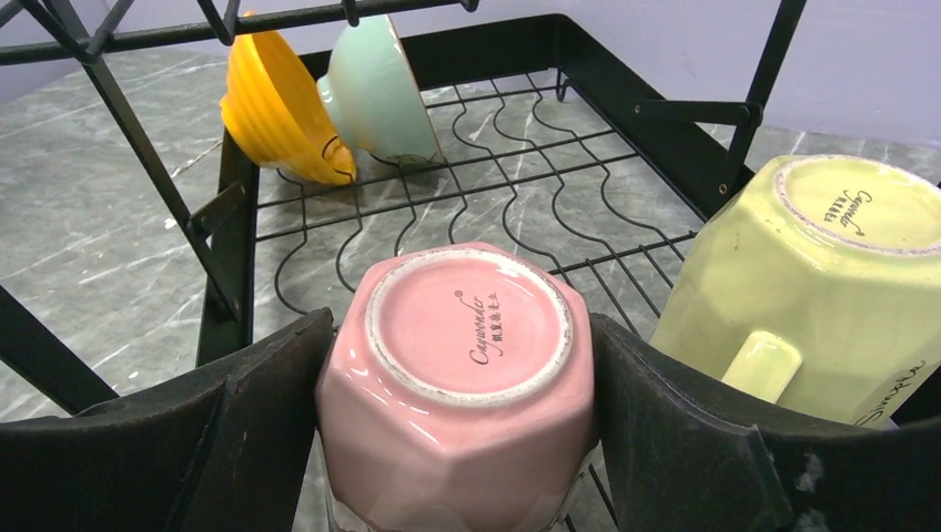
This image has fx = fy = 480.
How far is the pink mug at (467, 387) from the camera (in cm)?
10.6
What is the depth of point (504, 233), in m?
0.315
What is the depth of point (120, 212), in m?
0.370
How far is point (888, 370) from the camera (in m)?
0.134
